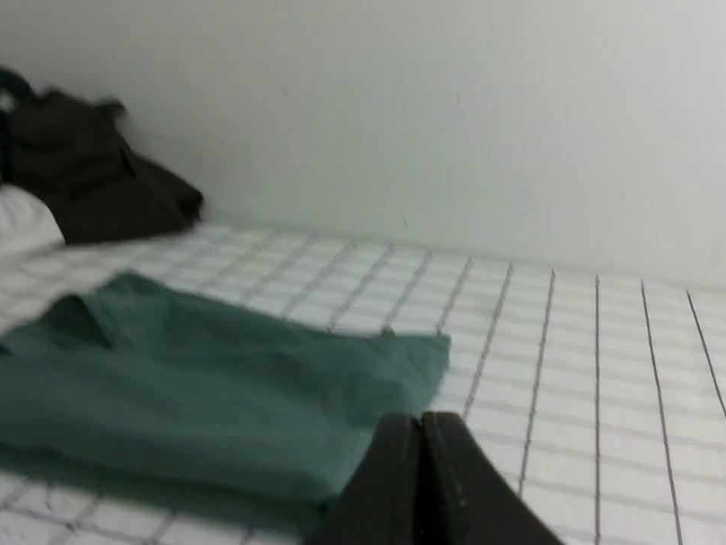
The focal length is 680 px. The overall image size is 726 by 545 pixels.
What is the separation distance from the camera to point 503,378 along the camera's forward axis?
562mm

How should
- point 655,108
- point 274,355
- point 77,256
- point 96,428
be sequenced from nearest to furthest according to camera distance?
point 96,428, point 274,355, point 655,108, point 77,256

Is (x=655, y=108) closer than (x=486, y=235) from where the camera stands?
Yes

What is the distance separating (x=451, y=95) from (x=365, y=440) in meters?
0.396

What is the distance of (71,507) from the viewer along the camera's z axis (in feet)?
1.367

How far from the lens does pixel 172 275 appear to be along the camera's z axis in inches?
28.56

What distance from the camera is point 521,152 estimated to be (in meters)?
0.713

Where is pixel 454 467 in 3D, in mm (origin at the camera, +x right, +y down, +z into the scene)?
(13, 27, 93)

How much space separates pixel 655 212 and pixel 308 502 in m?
0.485

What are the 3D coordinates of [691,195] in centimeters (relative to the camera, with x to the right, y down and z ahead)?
(33.2, -7.8, 68.1)

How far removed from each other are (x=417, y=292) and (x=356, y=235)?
14.3cm

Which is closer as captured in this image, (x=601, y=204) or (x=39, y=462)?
(x=39, y=462)

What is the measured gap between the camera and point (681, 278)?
0.721 meters

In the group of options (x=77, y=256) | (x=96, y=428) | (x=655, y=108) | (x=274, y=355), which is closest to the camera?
(x=96, y=428)

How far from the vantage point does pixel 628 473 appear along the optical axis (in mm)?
457

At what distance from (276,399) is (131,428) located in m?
0.108

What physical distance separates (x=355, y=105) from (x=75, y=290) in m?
0.342

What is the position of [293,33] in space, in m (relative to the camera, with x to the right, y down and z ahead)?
(-0.073, -0.252, 0.736)

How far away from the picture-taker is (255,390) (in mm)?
509

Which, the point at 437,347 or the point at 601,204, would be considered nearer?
the point at 437,347

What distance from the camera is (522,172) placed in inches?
28.42

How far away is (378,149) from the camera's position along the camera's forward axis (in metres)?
0.760

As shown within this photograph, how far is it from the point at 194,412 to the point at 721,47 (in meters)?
0.554
